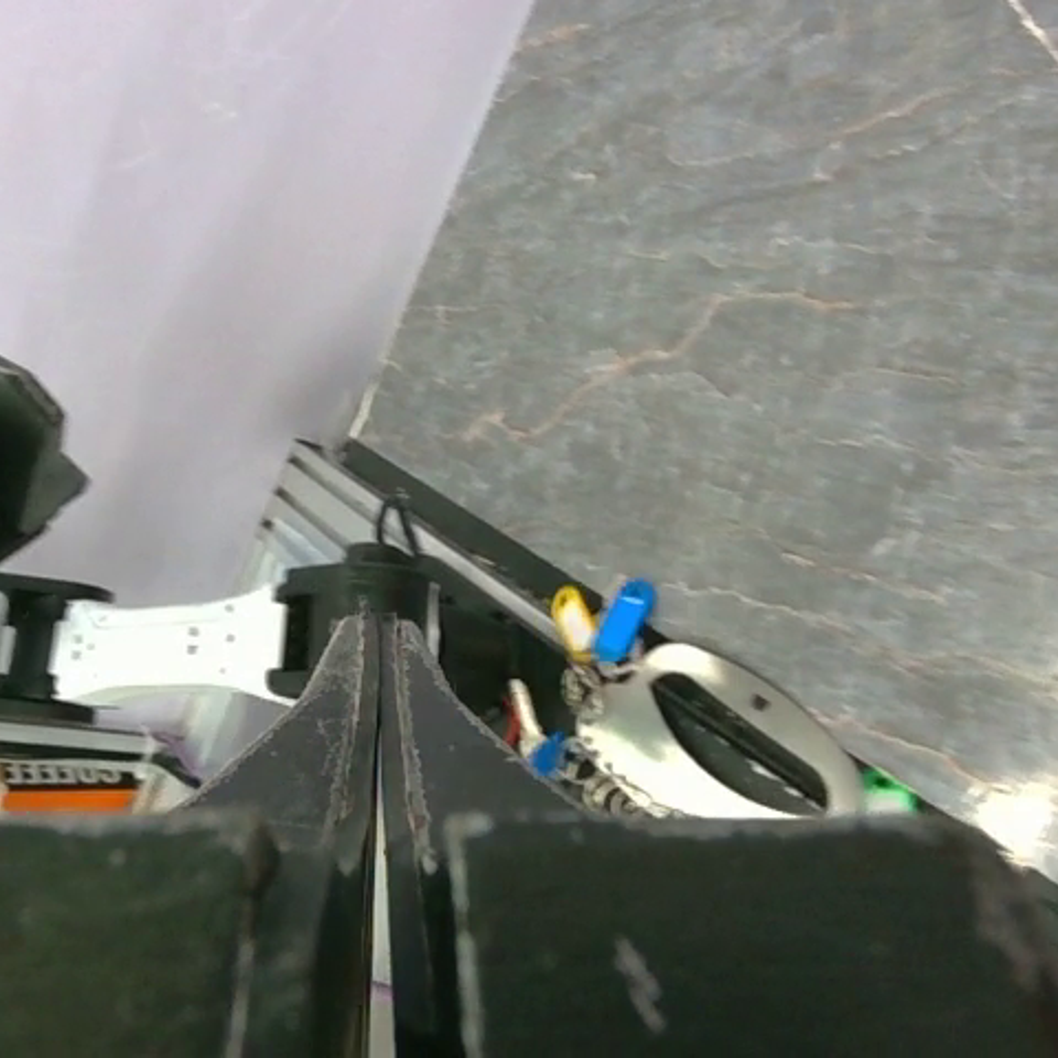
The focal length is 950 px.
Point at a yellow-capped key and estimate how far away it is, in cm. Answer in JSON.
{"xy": [574, 622], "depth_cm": 52.3}
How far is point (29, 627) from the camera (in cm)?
58.6
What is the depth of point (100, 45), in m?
0.62
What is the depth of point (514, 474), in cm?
59.9
